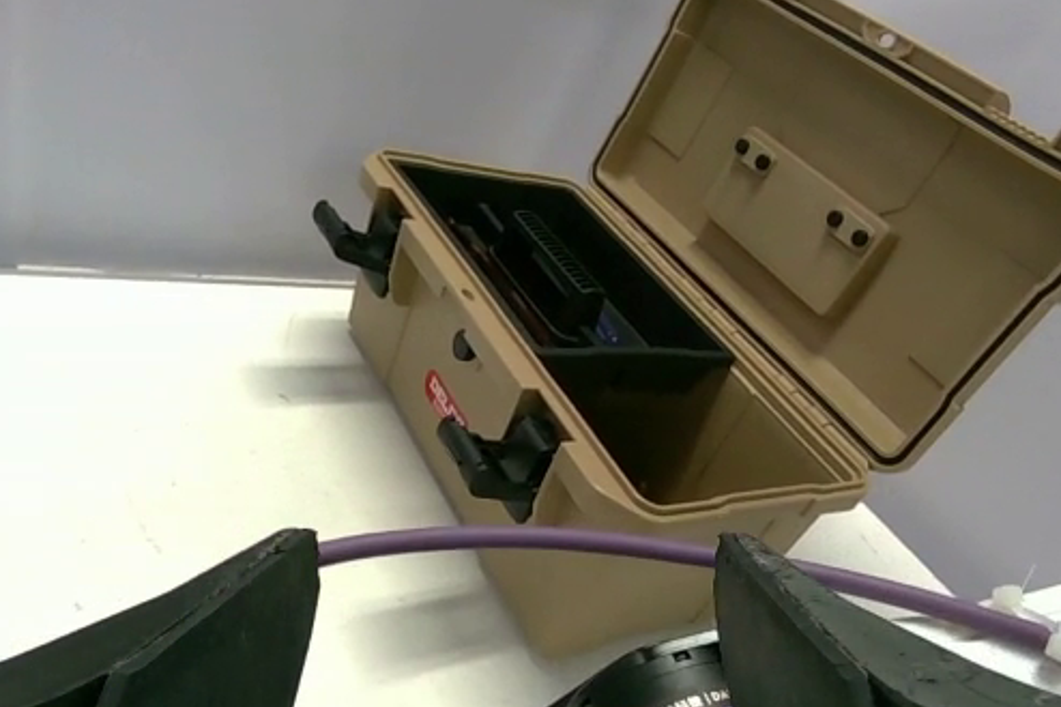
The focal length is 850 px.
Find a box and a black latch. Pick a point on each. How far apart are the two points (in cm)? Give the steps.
Box: pixel (752, 166), depth: about 71.5 cm
Black latch: pixel (503, 469), depth: about 52.7 cm
Difference in the image plane: about 32.6 cm
Depth difference = 71.5 - 52.7 = 18.8 cm
Distance = sqrt(difference in the image plane^2 + depth difference^2) = sqrt(32.6^2 + 18.8^2) = 37.6 cm
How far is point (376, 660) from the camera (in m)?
0.54
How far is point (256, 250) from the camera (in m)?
0.84
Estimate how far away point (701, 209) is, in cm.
76.9
